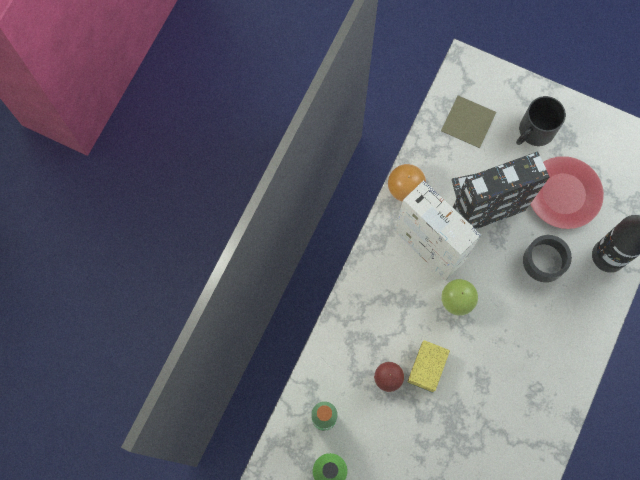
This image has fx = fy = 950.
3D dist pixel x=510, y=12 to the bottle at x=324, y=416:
1.85 m
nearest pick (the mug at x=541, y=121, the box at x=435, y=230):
The box
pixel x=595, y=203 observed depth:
2.09 m
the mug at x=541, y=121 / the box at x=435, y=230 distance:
0.48 m
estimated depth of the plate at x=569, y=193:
2.10 m
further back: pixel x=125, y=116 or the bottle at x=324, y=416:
Pixel x=125, y=116
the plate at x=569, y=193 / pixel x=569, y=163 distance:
0.07 m
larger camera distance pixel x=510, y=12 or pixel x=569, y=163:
Pixel x=510, y=12
